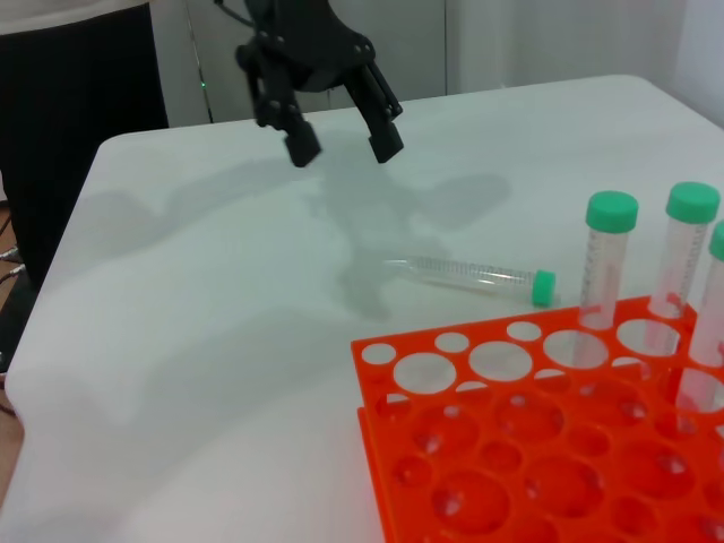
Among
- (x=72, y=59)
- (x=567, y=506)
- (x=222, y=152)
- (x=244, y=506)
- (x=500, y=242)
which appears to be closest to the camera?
(x=567, y=506)

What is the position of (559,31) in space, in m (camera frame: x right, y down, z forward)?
(0.306, -0.391, 1.116)

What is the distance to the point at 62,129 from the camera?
1125 mm

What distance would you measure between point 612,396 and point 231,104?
1.68m

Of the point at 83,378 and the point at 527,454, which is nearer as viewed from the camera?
the point at 527,454

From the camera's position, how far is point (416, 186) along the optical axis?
2.239ft

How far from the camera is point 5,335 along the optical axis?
142.7 cm

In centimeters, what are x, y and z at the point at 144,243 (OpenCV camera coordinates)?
(-20.5, -2.7, 62.6)

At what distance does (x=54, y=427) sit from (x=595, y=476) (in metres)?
0.34

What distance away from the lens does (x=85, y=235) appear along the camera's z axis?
644mm

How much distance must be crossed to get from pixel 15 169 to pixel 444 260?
0.86 metres

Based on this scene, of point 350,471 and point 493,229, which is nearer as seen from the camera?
point 350,471

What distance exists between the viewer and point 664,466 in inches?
13.30

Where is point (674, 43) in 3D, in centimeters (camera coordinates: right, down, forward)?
(37.0, -27.9, 83.9)

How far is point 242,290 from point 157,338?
7.9 centimetres

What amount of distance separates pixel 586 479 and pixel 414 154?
0.47m

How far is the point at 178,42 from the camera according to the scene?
5.795ft

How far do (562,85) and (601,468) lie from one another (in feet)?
2.18

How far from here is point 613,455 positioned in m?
0.33

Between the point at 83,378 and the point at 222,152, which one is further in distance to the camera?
the point at 222,152

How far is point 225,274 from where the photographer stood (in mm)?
579

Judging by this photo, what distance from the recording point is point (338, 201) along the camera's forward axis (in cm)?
66.6

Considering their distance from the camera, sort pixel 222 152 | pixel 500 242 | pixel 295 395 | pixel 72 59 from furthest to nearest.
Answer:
pixel 72 59
pixel 222 152
pixel 500 242
pixel 295 395
